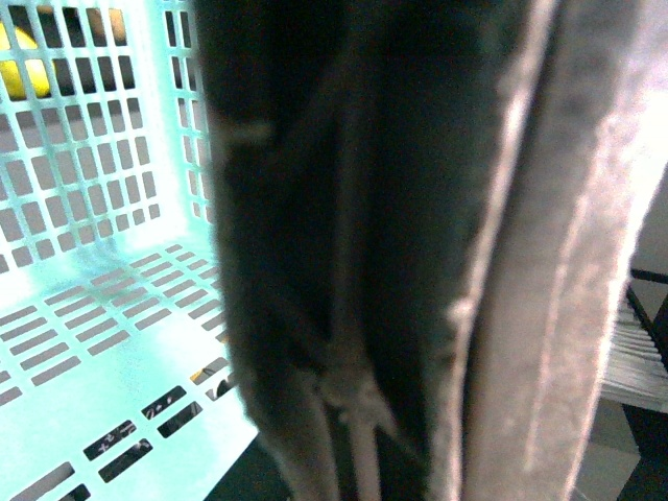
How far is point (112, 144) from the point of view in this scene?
26.7 centimetres

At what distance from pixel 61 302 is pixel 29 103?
122 millimetres

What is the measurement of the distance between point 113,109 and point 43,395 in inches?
7.87

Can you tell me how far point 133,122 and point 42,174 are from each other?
65 mm

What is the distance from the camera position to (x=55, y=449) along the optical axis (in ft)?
0.634

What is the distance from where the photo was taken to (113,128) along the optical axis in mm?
271

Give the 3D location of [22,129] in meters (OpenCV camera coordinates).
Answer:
(-0.180, -0.073, 0.239)

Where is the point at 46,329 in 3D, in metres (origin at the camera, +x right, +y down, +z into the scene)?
(-0.174, 0.044, 0.250)

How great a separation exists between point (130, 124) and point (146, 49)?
49 millimetres

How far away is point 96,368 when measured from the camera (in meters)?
0.231

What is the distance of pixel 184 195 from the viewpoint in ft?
0.976

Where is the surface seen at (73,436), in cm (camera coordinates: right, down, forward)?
(-12.5, 8.7, 19.9)

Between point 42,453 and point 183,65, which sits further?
point 183,65

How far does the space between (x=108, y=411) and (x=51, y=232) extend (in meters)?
0.133

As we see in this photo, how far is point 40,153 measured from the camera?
237 mm

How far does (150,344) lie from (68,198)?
108 mm

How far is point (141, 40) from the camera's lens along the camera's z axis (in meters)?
0.265

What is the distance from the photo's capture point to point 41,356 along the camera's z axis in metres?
0.234

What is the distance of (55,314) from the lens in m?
0.260

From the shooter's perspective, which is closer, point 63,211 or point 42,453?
point 42,453
